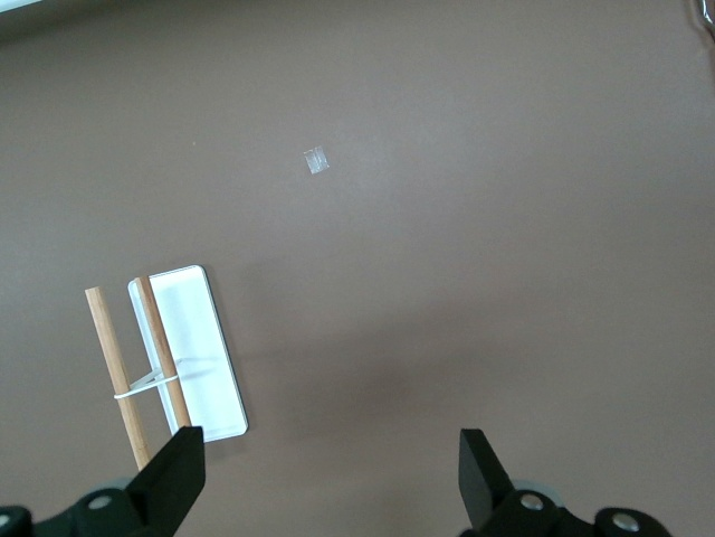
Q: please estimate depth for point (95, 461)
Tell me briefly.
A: Around 61.4 cm.
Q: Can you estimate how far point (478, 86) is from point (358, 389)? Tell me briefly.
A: Roughly 41.9 cm.
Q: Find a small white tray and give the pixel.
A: (196, 336)
